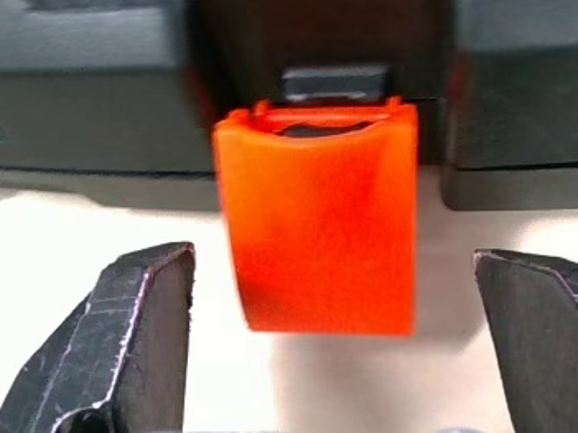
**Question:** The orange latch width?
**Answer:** 1 inch

